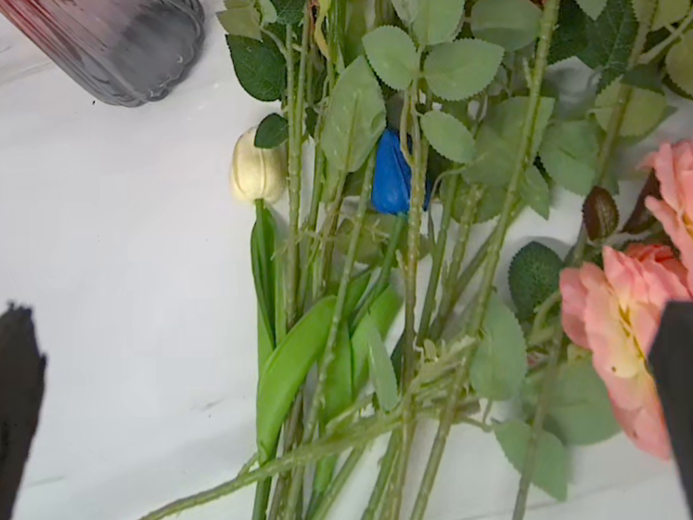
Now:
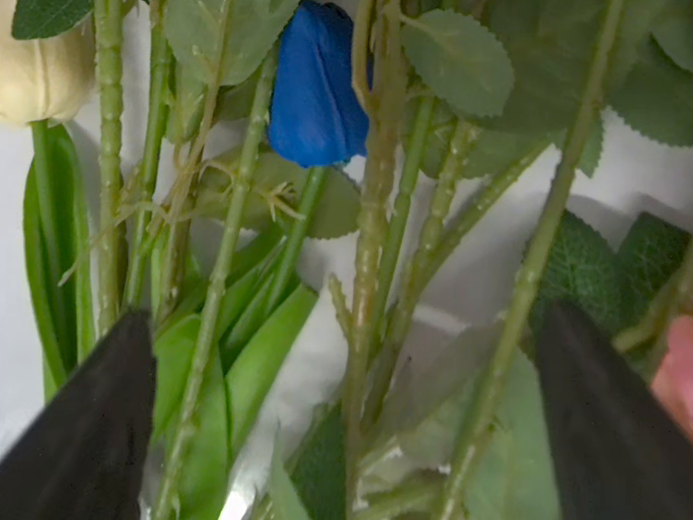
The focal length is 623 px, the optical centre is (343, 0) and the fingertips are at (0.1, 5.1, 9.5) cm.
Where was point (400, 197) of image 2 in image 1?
[441, 230]
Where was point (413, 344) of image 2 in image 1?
[455, 324]
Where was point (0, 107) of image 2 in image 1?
[243, 188]
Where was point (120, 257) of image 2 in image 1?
[296, 264]
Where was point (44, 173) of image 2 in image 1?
[261, 231]
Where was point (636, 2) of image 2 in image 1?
[540, 111]
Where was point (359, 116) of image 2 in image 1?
[414, 181]
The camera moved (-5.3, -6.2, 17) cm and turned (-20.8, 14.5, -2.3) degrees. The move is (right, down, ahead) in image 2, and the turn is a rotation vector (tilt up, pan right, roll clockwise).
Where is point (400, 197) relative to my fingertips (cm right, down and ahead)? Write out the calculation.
In image 1: (441, 230)
Lens distortion: small
Corrected for the turn = (441, 230) rotated by (20.8, -14.5, 2.3) degrees = (275, -7)
Parallax in y = -7 − 197 = -204 px
Pixels from centre = -7 − 0 = -7 px
Depth = (focal length × move down − pixels from centre × move ahead) / parallax = (623 × (-6.2) − (-7) × 17) / (-204) = (-3862.6 − (-119)) / (-204) = -3743.6 / (-204) = 18.4 cm
Right of the camera ≈ 1.7 cm
Down from the camera ≈ 5.4 cm
Offset = (right, down, depth) − fingertips = (1.7, 5.4, 18.4) − (0.1, 5.1, 9.5) = (1.6, 0.3, 8.9) cm
Between the fingers? no
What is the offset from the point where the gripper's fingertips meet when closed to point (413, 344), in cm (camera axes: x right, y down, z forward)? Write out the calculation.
In image 1: (455, 324)
Lens distortion: small
Corrected for the turn = (455, 324) rotated by (20.8, -14.5, 2.3) degrees = (284, 71)
Parallax in y = 71 − 344 = -273 px
Pixels from centre = 71 − 0 = 71 px
Depth = (focal length × move down − pixels from centre × move ahead) / parallax = (623 × (-6.2) − 71 × 17) / (-273) = (-3862.6 − 1207) / (-273) = -5069.6 / (-273) = 18.6 cm
Right of the camera ≈ 2.1 cm
Down from the camera ≈ 9.6 cm
Offset = (right, down, depth) − fingertips = (2.1, 9.6, 18.6) − (0.1, 5.1, 9.5) = (2.0, 4.5, 9.1) cm
Between the fingers? no
